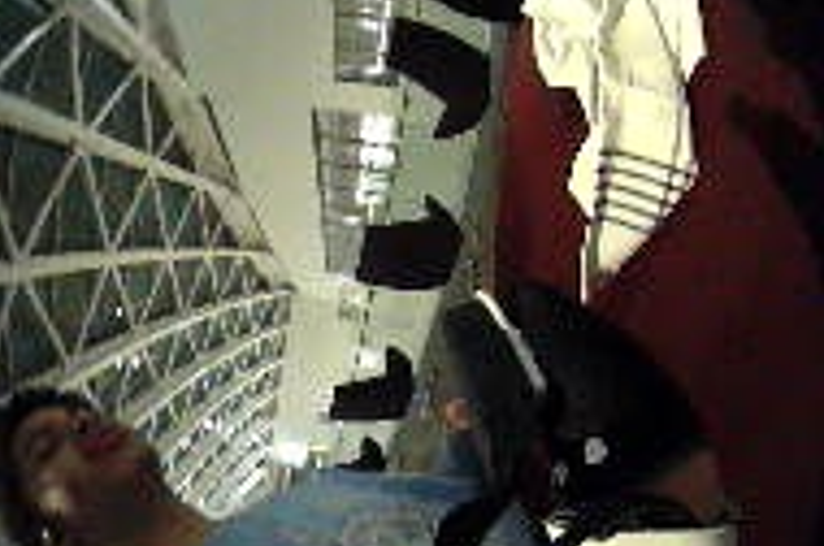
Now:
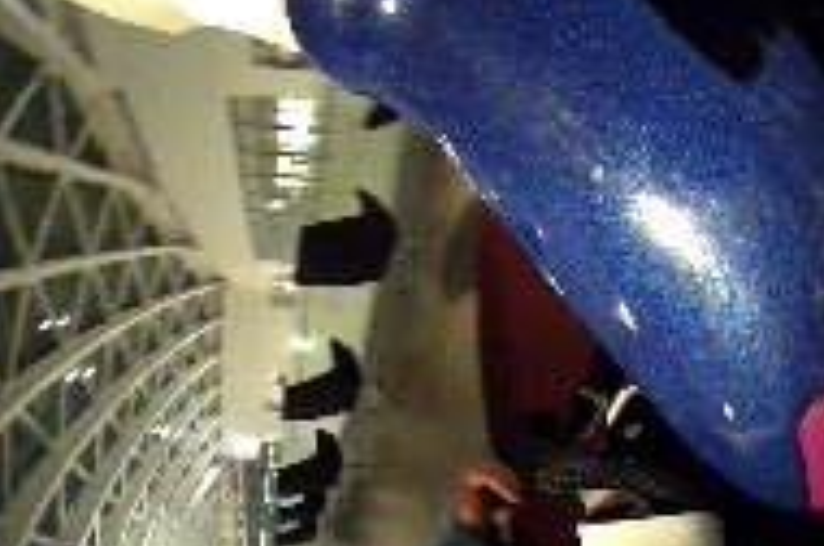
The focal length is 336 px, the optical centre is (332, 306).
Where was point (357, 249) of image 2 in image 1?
[421, 252]
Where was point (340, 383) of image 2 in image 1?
[393, 390]
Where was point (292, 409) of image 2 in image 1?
[341, 409]
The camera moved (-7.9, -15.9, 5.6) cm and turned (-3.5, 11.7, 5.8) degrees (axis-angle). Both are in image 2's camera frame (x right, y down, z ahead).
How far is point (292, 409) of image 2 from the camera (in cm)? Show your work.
In image 1: (341, 409)
Lens distortion: small
Corrected for the turn = (341, 409) rotated by (3.5, -11.7, -5.8) degrees = (282, 390)
Parallax in y = 390 − 409 = -19 px
Pixels from centre = 390 − 306 = 84 px
Depth = (focal length × move down − pixels from centre × move ahead) ÷ parallax = (336 × (-15.9) − 84 × 5.6) ÷ (-19) = (-5342.4 − 470.4) ÷ (-19) = -5812.8 ÷ (-19) = 305.9 cm
